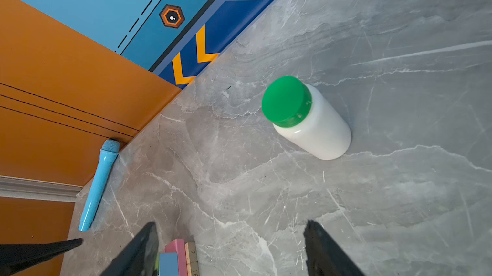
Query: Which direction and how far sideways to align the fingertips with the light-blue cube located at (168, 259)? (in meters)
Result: The lateral shift required before the jaws line up with the light-blue cube located at (168, 259) is 0.083 m to the left.
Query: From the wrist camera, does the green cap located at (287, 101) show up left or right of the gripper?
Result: From the hand's current position, the green cap located at (287, 101) is to the right.
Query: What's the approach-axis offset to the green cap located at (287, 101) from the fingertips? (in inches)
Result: To be level with the green cap located at (287, 101), the gripper must still advance 3.9 in.
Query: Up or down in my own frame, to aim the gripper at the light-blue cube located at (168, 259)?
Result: To aim directly at the light-blue cube located at (168, 259), the end effector must shift, in its own frame, down.
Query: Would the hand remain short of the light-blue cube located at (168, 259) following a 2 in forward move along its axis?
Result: yes
